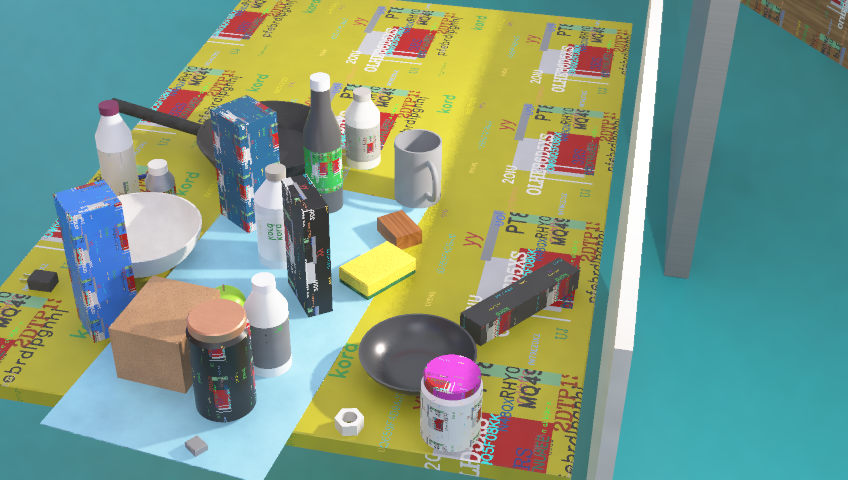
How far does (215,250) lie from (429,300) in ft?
1.15

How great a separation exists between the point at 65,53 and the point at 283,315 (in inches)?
113.83

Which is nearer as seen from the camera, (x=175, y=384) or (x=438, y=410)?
(x=438, y=410)

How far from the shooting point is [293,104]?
204.2 cm

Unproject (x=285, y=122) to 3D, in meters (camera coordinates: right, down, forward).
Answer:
(-0.250, -0.212, 2.048)

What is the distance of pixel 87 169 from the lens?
11.172 feet

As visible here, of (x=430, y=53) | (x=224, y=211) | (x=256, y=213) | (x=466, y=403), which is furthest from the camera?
(x=430, y=53)

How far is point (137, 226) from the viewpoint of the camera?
1768 mm

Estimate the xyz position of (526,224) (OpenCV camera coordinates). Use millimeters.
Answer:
(164, -25, 1820)

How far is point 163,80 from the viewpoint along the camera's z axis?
12.728 feet

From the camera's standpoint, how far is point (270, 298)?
1457 millimetres

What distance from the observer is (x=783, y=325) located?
2.85 metres

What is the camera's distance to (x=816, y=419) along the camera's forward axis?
101.47 inches

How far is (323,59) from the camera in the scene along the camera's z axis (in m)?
2.29

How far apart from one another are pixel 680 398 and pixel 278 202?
4.386 feet

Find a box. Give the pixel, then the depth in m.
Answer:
(519,300), 1.602 m

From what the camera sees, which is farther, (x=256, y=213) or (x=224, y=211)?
(x=224, y=211)

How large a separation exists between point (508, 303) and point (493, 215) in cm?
27.6
